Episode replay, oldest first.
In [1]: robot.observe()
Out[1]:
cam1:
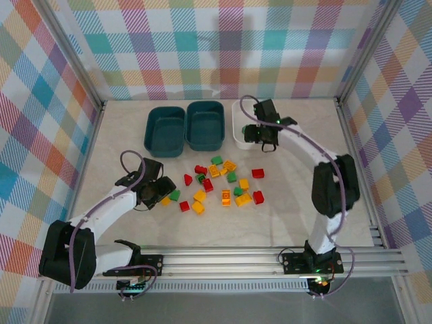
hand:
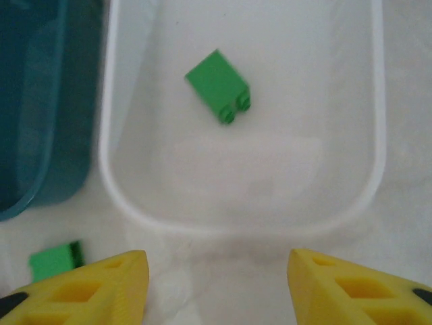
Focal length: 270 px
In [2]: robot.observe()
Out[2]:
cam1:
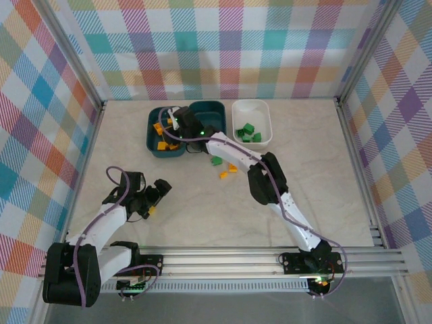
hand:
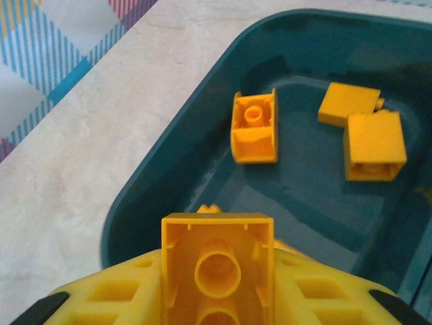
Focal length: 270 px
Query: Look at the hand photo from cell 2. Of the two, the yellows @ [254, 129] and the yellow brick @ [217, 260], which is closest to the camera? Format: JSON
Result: {"result": "yellow brick"}
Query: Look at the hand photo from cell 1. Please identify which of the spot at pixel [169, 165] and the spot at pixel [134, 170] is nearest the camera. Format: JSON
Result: {"result": "spot at pixel [134, 170]"}
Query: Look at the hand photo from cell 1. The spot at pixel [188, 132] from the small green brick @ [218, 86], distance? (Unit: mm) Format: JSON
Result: {"result_mm": 50}
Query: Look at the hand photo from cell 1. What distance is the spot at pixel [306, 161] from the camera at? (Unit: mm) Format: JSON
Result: {"result_mm": 204}
